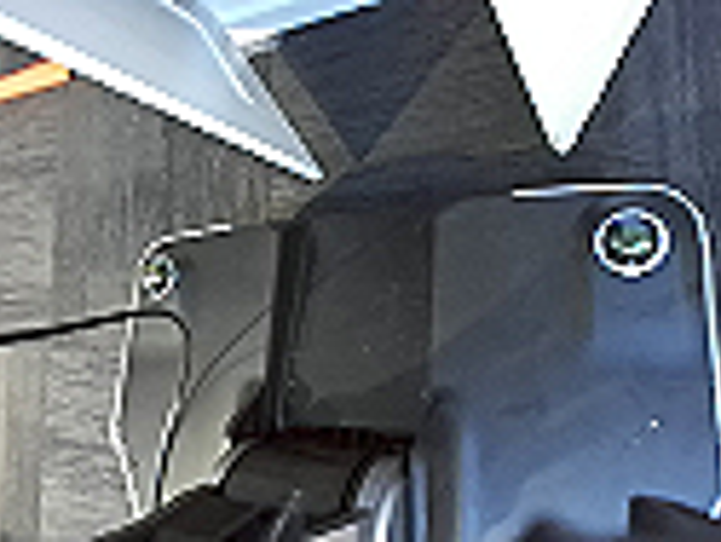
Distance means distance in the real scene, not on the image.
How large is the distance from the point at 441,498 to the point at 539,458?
9.6cm

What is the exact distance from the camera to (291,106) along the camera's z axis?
0.938m

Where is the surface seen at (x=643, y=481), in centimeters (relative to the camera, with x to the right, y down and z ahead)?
(22.1, 16.5, 37.9)

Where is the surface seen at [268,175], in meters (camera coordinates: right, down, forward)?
(-0.170, -0.177, 0.945)

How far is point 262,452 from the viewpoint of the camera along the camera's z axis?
18.66 inches

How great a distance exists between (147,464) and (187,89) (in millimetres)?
451

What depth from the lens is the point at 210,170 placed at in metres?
1.007

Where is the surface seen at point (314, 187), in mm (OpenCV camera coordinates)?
(-80, -148, 898)

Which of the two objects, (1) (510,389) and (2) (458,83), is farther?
(2) (458,83)

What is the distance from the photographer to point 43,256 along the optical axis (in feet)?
3.989

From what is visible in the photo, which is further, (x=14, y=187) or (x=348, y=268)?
(x=14, y=187)

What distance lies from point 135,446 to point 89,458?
0.556 meters

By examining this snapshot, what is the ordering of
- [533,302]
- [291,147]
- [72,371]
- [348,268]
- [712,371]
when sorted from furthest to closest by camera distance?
[72,371], [291,147], [348,268], [533,302], [712,371]

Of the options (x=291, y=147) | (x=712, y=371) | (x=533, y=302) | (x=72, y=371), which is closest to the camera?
(x=712, y=371)

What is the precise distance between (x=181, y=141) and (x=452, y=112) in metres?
0.573

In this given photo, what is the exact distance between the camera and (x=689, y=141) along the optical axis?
0.643 metres

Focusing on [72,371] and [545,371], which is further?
[72,371]

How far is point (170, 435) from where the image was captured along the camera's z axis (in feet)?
2.000

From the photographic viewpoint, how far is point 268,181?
0.944 m

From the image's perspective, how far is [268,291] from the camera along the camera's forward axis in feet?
1.937

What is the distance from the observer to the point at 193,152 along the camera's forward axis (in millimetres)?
1032

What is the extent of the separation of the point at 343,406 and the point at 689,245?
0.360m

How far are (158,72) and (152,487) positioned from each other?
480 millimetres
